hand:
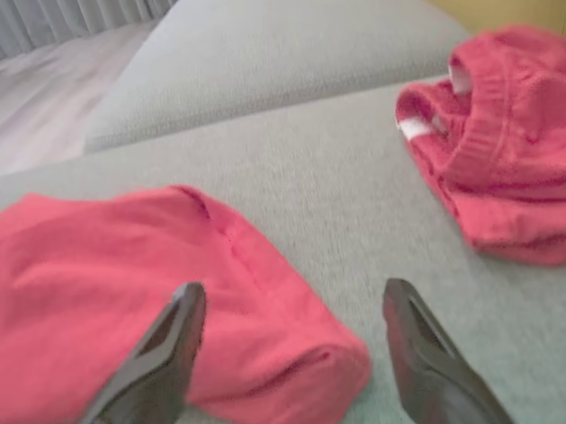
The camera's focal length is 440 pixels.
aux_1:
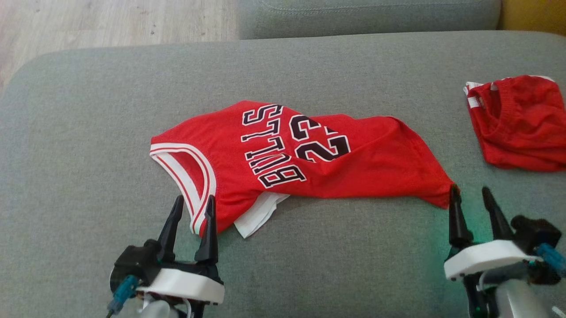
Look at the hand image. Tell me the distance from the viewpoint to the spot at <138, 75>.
26.7 inches.
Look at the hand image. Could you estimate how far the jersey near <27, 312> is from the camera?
6.8 inches.
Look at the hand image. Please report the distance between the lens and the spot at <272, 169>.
11.2 inches.
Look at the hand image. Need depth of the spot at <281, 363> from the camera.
5.4 inches.
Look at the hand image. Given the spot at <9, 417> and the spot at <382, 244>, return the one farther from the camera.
The spot at <382, 244>.
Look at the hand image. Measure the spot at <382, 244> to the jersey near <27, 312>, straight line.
6.0 inches.
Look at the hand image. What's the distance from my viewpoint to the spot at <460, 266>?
7.3 inches.
